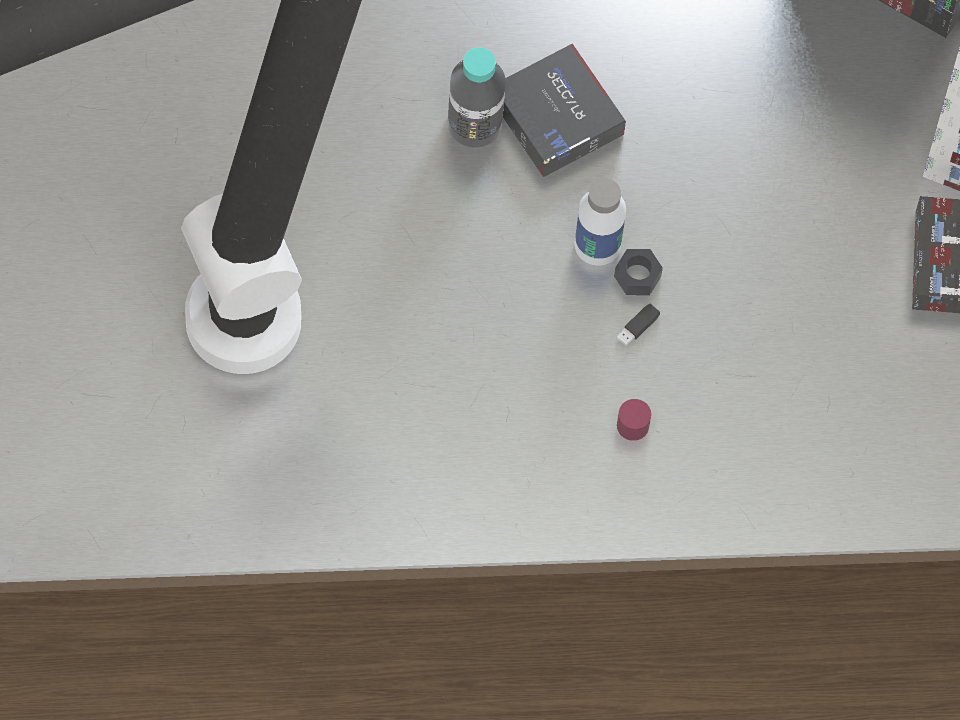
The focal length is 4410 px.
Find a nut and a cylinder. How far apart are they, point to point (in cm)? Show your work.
Nut: at (642, 260), depth ≈ 412.9 cm
Cylinder: at (634, 419), depth ≈ 404.4 cm
Offset in the image plane ≈ 14.8 cm
Depth offset = 412.9 − 404.4 = 8.5 cm
Distance = √(offset in the image plane² + depth offset²) = √(14.8² + 8.5²) = 17.1 cm
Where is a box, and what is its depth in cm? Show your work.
Location: (560, 110)
Edges: (534, 63), (583, 155)
Size in the image = √((583 − 534)² + (155 − 63)²) = 104 px
True size ≈ 10.1 cm
Distance from the camera = focal length × true size / size in the image = 4410 × 10.1 / 104 = 428.3 cm
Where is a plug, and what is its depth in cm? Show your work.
Location: (638, 324)
Edges: (620, 341), (655, 309)
Size in the image = √((655 − 620)² + (341 − 309)²) = 47 px
True size ≈ 4.6 cm
Distance from the camera = focal length × true size / size in the image = 4410 × 4.6 / 47 = 431.6 cm
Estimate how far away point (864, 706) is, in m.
4.951
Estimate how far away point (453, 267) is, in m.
4.132
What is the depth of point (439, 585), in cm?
499.2
